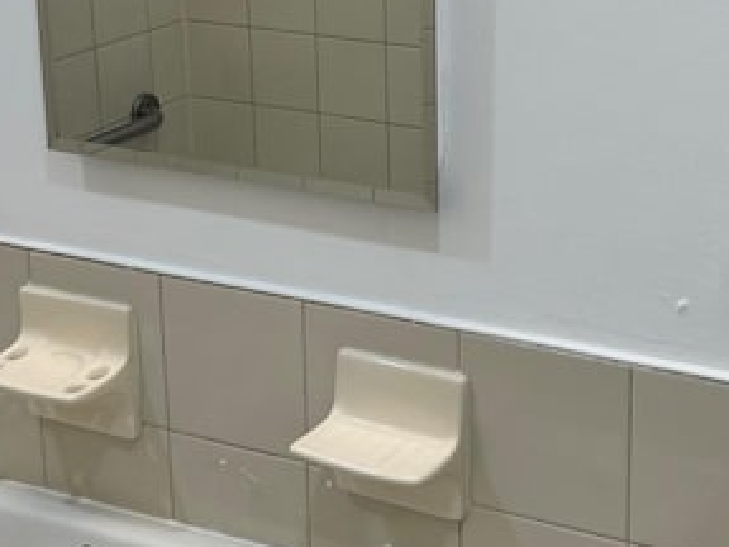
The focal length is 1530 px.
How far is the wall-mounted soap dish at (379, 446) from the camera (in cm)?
128.7
